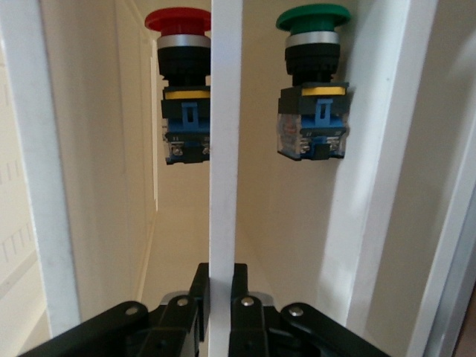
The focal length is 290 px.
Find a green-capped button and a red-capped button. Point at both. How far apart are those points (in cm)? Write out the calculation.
Green-capped button: pixel (313, 18), depth ~ 14.3 cm
Red-capped button: pixel (171, 20), depth ~ 13.9 cm
Difference across the image ~ 7.0 cm
Depth difference = 14.3 - 13.9 = 0.4 cm
Straight-line distance = sqrt(difference across the image**2 + depth difference**2) = sqrt(7.0**2 + 0.4**2) = 7.0 cm
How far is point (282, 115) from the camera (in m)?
0.169
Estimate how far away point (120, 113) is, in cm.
18.3
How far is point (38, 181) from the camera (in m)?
0.098
